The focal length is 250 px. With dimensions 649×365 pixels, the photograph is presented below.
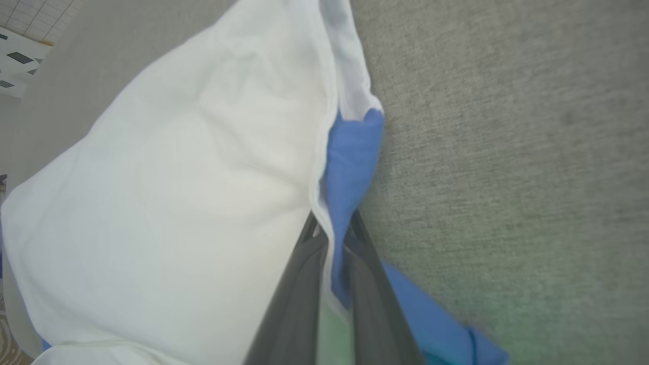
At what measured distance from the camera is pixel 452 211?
3.38 inches

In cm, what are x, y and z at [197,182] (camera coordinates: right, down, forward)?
(-7.2, 0.0, 14.1)

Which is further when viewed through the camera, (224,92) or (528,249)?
(224,92)

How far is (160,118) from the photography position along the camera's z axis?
147mm

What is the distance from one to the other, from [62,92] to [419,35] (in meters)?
0.322

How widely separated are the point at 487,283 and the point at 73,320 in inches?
10.23

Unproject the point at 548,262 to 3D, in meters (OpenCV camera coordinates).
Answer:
(0.067, 0.024, 0.074)

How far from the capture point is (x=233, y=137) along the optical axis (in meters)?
0.129

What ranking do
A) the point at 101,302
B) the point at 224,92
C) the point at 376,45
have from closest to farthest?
the point at 376,45, the point at 224,92, the point at 101,302

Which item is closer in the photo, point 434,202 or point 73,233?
point 434,202

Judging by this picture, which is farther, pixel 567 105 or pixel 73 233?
pixel 73 233

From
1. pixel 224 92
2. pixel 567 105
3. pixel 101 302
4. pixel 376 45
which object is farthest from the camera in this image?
pixel 101 302

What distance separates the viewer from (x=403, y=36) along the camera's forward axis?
3.78 inches

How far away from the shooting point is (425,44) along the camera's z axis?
9.2cm

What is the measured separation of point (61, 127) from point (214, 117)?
204 millimetres

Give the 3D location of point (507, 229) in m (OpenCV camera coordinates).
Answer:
(0.058, 0.015, 0.079)

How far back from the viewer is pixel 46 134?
0.237m

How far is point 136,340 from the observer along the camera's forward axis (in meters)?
0.155

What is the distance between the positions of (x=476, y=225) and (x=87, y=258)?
0.228 metres

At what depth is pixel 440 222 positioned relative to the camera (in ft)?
0.288

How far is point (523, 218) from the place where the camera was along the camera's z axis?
77 millimetres

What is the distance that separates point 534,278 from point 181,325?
6.67 inches

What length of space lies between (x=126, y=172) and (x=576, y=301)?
22.1cm
